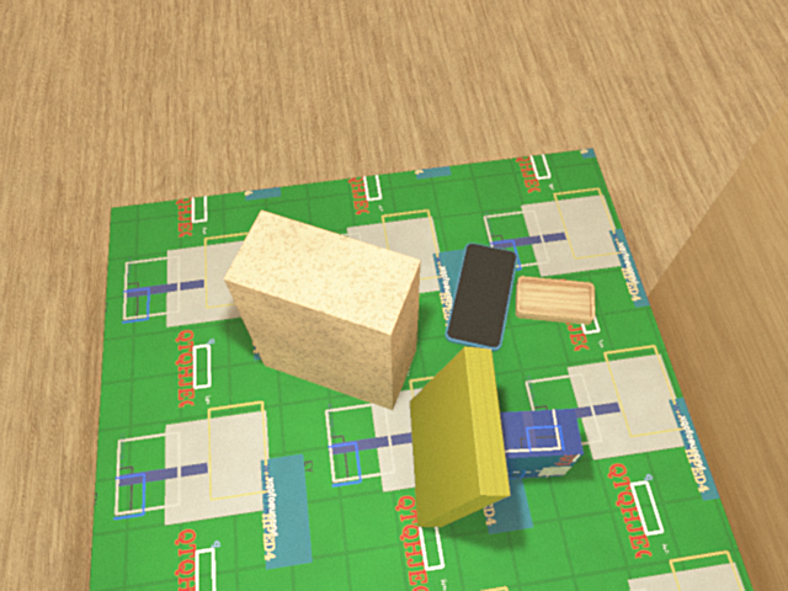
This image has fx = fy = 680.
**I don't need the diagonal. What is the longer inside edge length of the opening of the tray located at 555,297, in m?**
roughly 0.087 m

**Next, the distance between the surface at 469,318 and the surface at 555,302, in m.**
roughly 0.111 m

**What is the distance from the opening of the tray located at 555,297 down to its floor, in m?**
roughly 0.011 m

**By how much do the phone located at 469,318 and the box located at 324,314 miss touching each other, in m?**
roughly 0.039 m

